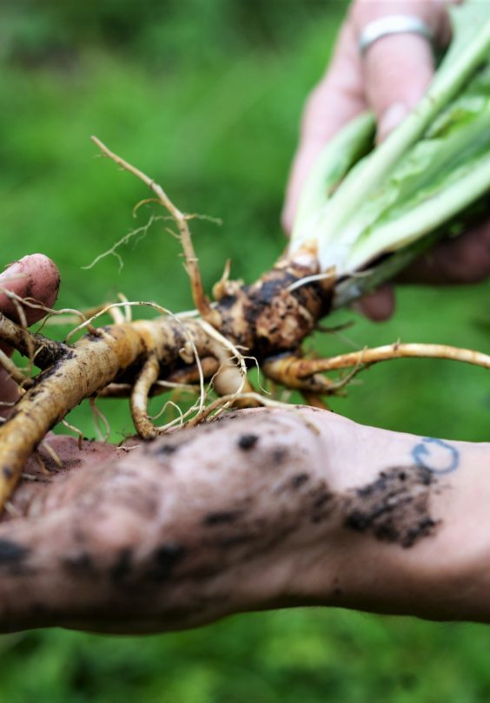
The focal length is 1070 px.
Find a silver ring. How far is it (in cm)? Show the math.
Position in the image: (393, 29)
Endpoints: (360, 36), (425, 23)
Size in pixels = sqrt((425 - 360)^2 + (36 - 23)^2) = 66 px
True size ≈ 2.0 cm
Depth = focal length * true size / size in pixels = 1070 * 2.0 / 66 = 32.4 cm
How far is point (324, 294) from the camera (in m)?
0.288
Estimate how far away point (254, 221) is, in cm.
45.3
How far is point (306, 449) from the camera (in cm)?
20.2
